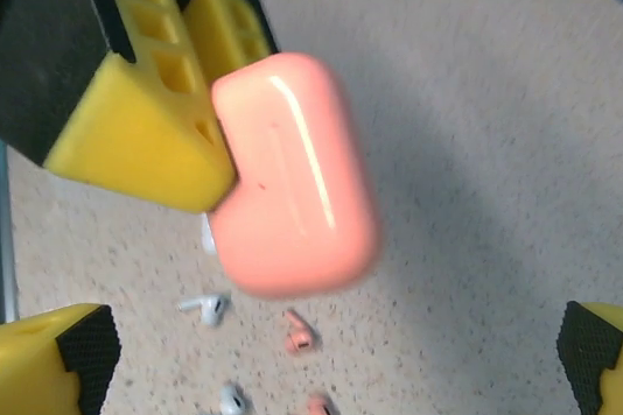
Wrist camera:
Input: Verify: width of the salmon-pink charging case at (296, 233) > 5 cm? Return JSON.
Output: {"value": false}
Input: Checking: how far is the salmon-pink charging case at (296, 233) from my camera right now (cm)? Return JSON.
Output: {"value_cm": 10.3}
Input: Please estimate the real-world length of the salmon-pink charging case at (296, 233), taking its longest visible dimension. Report lengths in cm. Return JSON.
Output: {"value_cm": 5.5}
Input: What's the depth to the white earbud at (210, 304) (cm)? Return JSON.
Output: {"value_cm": 32.3}
